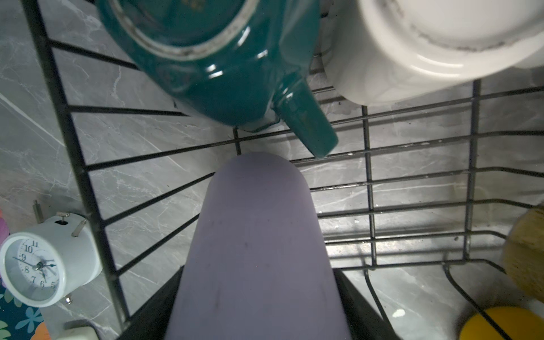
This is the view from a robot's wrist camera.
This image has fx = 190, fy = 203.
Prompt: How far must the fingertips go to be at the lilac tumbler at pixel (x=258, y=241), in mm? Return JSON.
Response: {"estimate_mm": 33}

